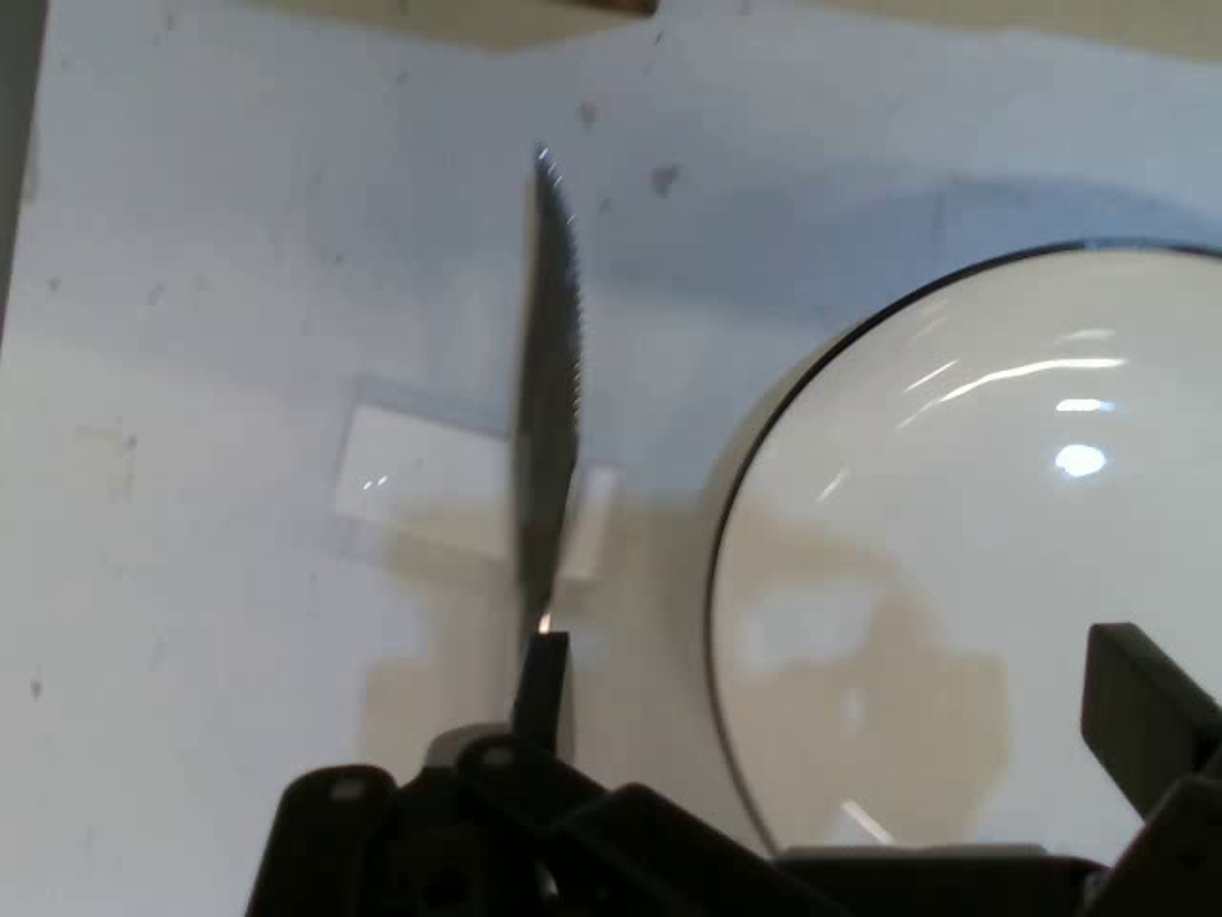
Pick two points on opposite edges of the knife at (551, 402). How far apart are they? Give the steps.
Physical span ≈ 1.6 cm
Endpoints: (517, 401), (576, 403)
Span in the image = √((576 - 517)² + (403 - 401)²) = 59 px
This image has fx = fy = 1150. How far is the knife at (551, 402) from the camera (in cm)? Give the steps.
Depth = focal length · physical span / span in the image = 1150 · 1.6 / 59 = 31.2 cm
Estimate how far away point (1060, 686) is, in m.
0.293
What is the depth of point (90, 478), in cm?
33.5
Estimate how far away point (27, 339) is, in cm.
33.8
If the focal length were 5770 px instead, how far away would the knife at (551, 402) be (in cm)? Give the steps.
Depth = focal length · physical span / span in the image = 5770 · 1.6 / 59 = 156.5 cm
